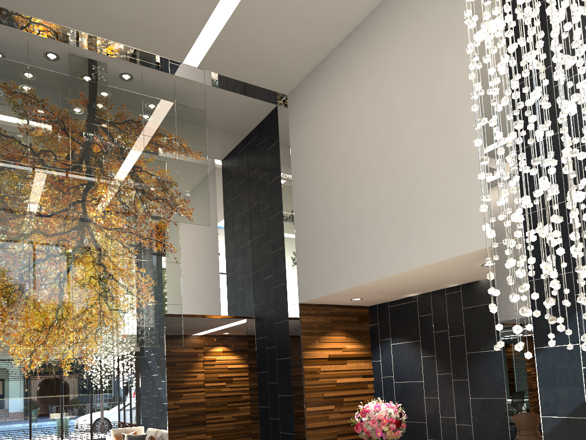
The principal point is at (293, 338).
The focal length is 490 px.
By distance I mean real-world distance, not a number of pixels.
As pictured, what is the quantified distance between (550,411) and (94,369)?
4893 millimetres

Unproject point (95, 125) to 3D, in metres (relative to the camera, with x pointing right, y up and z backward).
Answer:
(-2.51, 2.70, -6.25)

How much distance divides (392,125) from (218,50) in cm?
258

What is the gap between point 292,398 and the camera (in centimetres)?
724

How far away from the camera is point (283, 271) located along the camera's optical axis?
7.46m

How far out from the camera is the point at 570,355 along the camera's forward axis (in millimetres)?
3812

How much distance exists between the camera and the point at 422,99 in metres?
5.10

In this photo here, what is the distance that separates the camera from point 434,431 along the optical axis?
21.7 feet

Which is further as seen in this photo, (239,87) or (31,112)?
(239,87)

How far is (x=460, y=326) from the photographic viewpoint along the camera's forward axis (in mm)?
6268

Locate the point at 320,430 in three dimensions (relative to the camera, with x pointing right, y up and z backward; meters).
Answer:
(0.39, -1.31, -7.06)

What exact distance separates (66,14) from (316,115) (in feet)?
10.4

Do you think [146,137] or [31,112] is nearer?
[31,112]

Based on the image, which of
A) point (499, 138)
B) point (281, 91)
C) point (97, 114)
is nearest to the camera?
point (499, 138)

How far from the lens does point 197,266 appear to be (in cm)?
778

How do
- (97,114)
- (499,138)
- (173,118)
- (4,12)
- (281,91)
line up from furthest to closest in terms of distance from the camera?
(281,91), (173,118), (97,114), (4,12), (499,138)

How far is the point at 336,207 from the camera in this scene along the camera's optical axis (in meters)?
6.35

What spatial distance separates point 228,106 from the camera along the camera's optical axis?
759 centimetres

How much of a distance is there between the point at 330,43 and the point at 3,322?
5203 millimetres

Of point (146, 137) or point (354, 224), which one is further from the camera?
point (146, 137)

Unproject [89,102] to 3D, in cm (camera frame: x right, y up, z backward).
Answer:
(-257, 299, -624)

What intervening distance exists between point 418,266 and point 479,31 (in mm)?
2179

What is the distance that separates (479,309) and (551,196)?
141 inches
